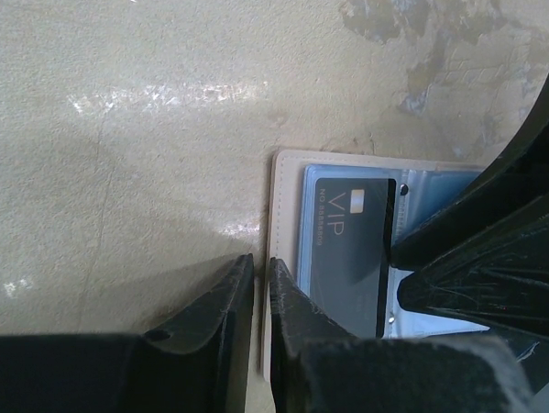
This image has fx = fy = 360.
[request] Distance of the dark card marked VIP at (x=347, y=239) from the lens, in centimeters?
[reply] Depth: 17 centimetres.
[request] Distance of pixel (x=356, y=88) from the lens, in centimeters?
[reply] Depth: 17 centimetres.
[request] Distance of pixel (x=420, y=316) from the lens, in centimeters?
[reply] Depth: 20 centimetres.
[request] Distance of pixel (x=57, y=68) from the lens, in centimeters?
[reply] Depth: 11 centimetres.
[request] Distance of pixel (x=383, y=274) from the lens, in centimeters?
[reply] Depth: 18 centimetres.
[request] Distance of pixel (x=521, y=313) from the lens, in centimeters?
[reply] Depth: 14 centimetres.
[request] Pixel (x=427, y=110) — depth, in centimeters?
[reply] Estimated at 19 centimetres.
